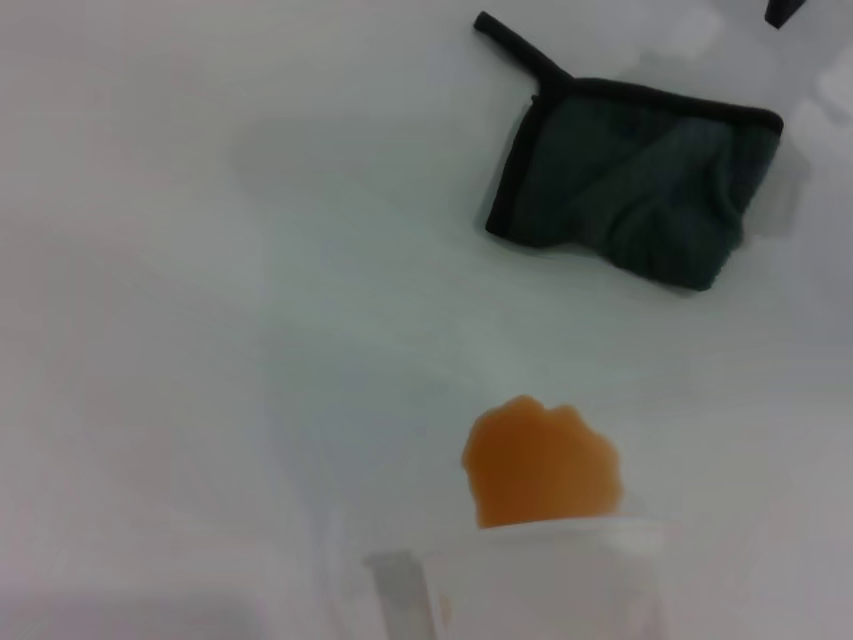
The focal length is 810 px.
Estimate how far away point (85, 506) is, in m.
0.257
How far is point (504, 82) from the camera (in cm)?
37.6
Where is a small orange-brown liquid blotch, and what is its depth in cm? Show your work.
Location: (537, 466)
Edges: (464, 466), (615, 449)
Size in pixels = √((615 − 464)² + (466 − 449)²) = 152 px
Actual size ≈ 5.7 cm
Depth = focal length × actual size ÷ size in pixels = 810 × 5.7 ÷ 152 = 30.4 cm
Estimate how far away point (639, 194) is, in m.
0.329
